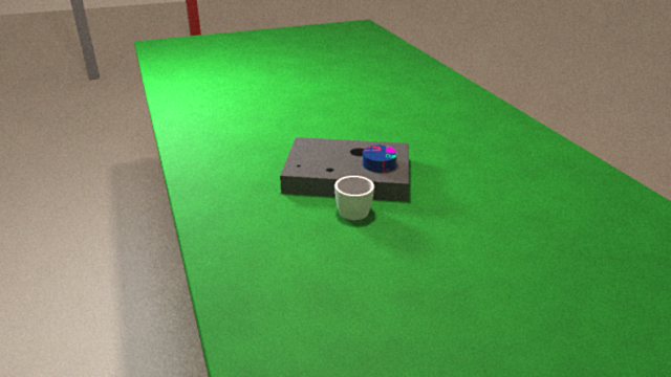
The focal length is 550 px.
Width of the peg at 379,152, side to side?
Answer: 0.05 metres
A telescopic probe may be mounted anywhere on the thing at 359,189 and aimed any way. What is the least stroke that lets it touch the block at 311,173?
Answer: 0.01 metres
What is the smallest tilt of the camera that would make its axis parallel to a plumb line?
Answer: 59°
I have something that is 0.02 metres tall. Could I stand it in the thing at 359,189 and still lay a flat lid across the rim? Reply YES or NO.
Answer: YES
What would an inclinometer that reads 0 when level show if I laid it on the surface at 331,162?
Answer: 1°
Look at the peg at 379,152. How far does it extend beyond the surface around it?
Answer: 0.02 metres
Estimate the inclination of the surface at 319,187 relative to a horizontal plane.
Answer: 90°
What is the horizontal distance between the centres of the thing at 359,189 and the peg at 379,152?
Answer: 0.10 metres
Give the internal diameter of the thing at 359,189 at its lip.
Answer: 0.05 metres
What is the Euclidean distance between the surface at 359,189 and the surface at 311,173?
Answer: 0.08 metres
